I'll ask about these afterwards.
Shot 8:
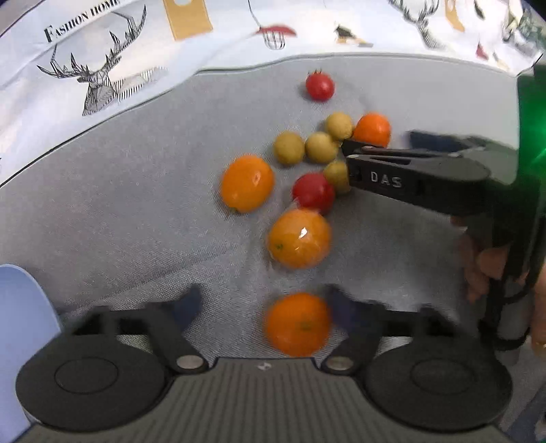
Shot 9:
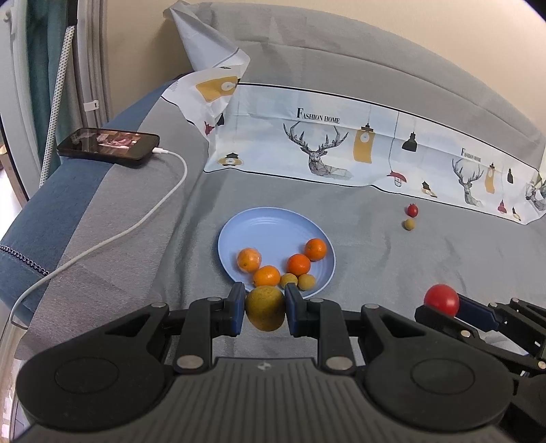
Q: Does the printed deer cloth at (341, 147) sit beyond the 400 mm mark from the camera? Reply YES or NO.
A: YES
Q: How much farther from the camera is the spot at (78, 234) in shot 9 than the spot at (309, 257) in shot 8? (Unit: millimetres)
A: 55
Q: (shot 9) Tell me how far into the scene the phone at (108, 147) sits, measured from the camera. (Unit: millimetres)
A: 294
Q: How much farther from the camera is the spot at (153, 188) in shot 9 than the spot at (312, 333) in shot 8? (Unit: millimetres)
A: 172
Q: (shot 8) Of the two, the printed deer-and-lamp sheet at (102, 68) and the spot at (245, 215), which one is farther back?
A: printed deer-and-lamp sheet at (102, 68)
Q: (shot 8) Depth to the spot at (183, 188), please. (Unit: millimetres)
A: 188
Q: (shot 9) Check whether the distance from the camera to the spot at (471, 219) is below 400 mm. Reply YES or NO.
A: NO
